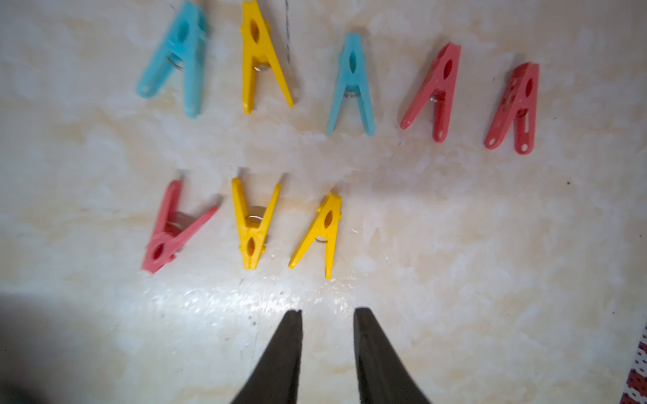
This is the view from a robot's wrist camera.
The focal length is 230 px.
<question>What is the current distance between the fingertips and the red clothespin near (439, 85)? Answer in a sentence.</question>
<answer>The straight-line distance between the gripper tips and the red clothespin near (439, 85) is 149 mm.</answer>
<question>How far ahead of your fingertips is the blue clothespin near (180, 51), counting only the way the gripper faces? Answer in a sentence.</question>
<answer>Only counting the approach direction, the blue clothespin near (180, 51) is forward of the fingertip plane by 85 mm.</answer>
<question>how far is the yellow clothespin near (259, 55) off the gripper centerline, left or right? Answer in a sentence.</question>
<answer>Compared with the fingertips, the yellow clothespin near (259, 55) sits off to the side by 39 mm left.</answer>
<question>Tell me how far into the scene the yellow clothespin near (259, 55) sits, measured from the camera. Answer in a sentence.</question>
<answer>The z-distance from the camera to the yellow clothespin near (259, 55) is 132 mm.</answer>
<question>Please report the left/right offset of the blue clothespin near (180, 51) from the gripper. Answer in a sentence.</question>
<answer>The left/right displacement of the blue clothespin near (180, 51) relative to the tool tip is 82 mm left.</answer>
